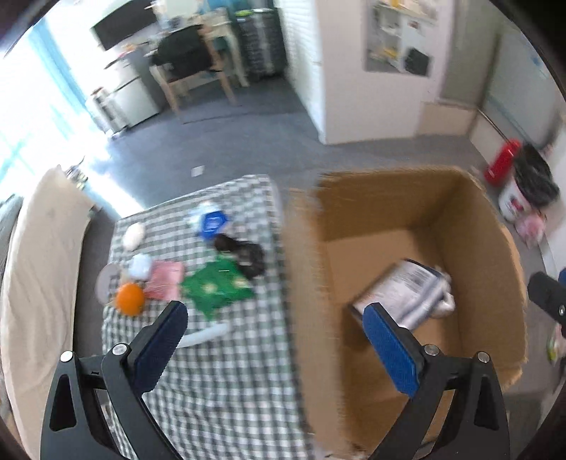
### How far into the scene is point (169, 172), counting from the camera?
124 cm

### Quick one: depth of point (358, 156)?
102 cm

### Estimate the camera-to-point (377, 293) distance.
26 cm

